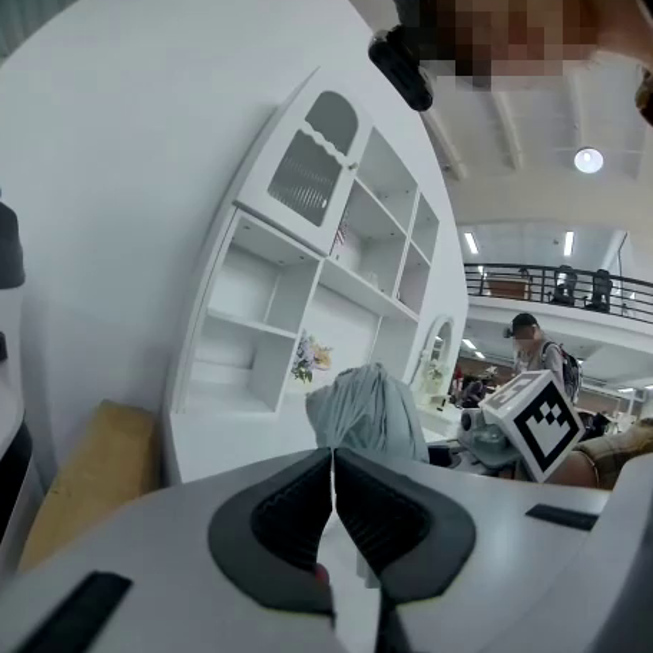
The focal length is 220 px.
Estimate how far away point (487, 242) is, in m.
4.501
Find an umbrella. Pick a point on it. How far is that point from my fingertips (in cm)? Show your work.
Where the fingertips would meet: at (343, 443), depth ≈ 11.0 cm
Umbrella: at (367, 414), depth ≈ 15.5 cm
Forward = object depth − fingertip depth = 15.5 − 11.0 = 4.5 cm
Right of the fingertips ≈ 2.1 cm
Down from the fingertips ≈ -0.1 cm
Distance = √(forward² + right² + down²) = √(4.5² + 2.1² + (-0.1)²) = 5.0 cm
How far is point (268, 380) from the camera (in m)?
0.666
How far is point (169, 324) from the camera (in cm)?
56.3
